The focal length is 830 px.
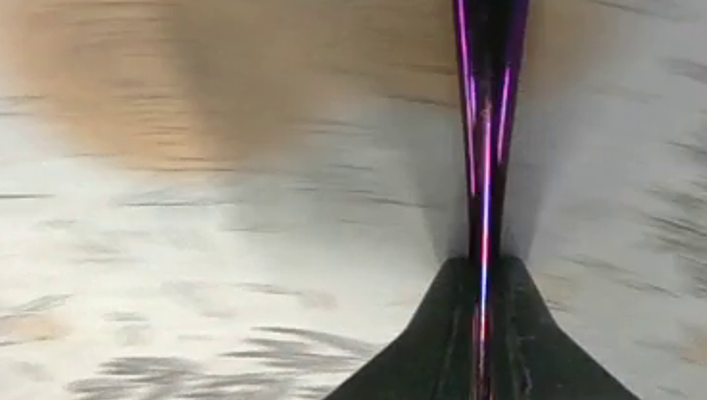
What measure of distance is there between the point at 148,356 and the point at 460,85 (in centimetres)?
9.7

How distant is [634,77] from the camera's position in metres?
0.110

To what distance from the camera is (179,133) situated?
126 millimetres

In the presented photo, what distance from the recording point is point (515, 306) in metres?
0.112

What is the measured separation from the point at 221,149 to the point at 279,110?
0.013 meters

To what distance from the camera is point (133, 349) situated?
0.176 metres

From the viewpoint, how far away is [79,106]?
0.405ft

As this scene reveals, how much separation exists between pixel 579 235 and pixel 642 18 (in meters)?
0.046

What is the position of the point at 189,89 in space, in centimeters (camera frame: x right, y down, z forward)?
(-2.2, -1.5, 11.9)

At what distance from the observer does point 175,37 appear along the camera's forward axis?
11.2 cm

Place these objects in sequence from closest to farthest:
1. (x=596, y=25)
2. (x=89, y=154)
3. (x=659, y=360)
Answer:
(x=596, y=25)
(x=89, y=154)
(x=659, y=360)

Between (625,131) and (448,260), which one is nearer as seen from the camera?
(625,131)

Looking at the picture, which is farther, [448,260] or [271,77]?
[448,260]

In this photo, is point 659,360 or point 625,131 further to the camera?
point 659,360

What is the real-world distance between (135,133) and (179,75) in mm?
15

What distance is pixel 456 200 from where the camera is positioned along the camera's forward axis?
0.134 m

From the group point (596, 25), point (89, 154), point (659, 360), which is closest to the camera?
point (596, 25)

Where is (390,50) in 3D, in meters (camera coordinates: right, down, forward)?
(0.005, -0.020, 0.111)

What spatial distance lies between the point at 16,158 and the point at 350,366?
7.8 centimetres

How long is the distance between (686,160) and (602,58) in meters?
0.026

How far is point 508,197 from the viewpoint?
132 millimetres

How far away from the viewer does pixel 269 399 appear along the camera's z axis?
0.188 meters

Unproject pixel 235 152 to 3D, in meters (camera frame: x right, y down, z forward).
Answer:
(-0.017, -0.007, 0.128)
